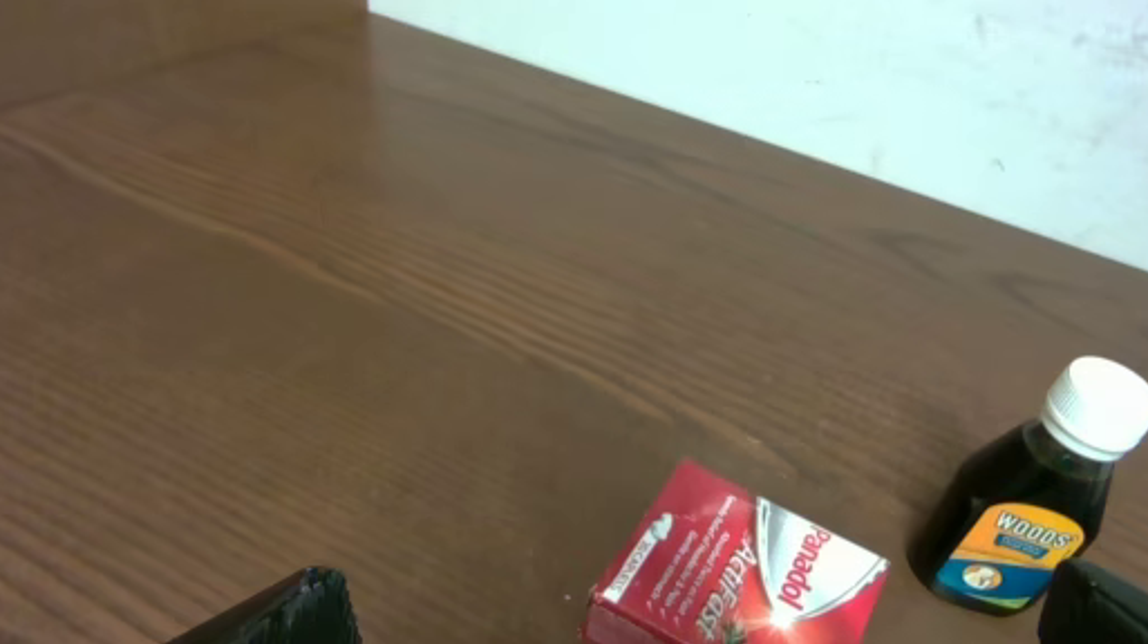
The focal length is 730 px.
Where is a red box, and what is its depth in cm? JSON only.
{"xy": [732, 598], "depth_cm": 24.1}
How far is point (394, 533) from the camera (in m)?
0.272
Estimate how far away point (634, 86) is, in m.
0.638
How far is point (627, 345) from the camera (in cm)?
38.2
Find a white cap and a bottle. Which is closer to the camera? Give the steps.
White cap: at (1102, 408), depth ~ 23.1 cm
Bottle: at (1017, 519), depth ~ 25.9 cm
Compare the depths: 23.1 < 25.9
Closer to the camera: white cap
